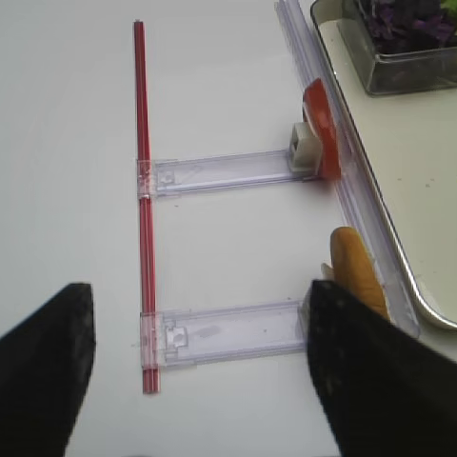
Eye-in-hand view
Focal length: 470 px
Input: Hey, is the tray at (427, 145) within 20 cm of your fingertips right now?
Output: No
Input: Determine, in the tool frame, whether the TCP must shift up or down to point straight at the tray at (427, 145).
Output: Down
